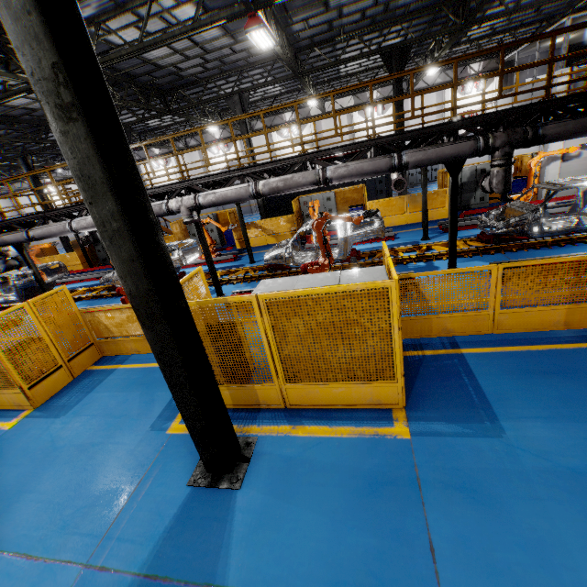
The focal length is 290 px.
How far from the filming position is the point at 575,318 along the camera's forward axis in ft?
18.5

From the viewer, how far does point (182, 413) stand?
3.88 metres

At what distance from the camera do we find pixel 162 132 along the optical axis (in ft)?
87.9

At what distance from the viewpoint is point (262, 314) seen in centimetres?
451

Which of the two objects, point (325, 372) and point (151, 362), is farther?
point (151, 362)

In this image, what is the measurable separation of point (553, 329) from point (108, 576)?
26.4ft

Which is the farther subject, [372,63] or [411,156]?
[372,63]

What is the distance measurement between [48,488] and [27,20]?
6.03 m

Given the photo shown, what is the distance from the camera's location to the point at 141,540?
368 centimetres

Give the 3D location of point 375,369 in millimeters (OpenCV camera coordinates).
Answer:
(1331, 1227, 4758)

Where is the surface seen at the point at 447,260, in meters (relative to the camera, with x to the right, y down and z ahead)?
(5.26, -1.11, 10.05)

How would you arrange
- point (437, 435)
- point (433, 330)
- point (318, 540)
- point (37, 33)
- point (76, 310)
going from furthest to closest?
point (76, 310)
point (433, 330)
point (437, 435)
point (318, 540)
point (37, 33)

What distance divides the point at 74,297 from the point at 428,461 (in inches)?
642

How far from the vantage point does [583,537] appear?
9.53 feet

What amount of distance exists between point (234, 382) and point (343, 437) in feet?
6.81

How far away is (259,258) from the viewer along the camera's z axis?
50.0 ft

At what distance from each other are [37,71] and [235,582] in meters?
5.17

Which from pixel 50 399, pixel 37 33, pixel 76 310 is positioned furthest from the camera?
pixel 76 310

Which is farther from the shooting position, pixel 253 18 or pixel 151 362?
pixel 253 18

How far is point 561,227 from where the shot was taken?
31.8 ft

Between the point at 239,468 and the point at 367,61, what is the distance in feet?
76.1

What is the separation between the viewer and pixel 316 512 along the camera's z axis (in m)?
3.59

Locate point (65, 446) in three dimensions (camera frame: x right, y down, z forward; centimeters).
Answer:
(-423, 284, 545)
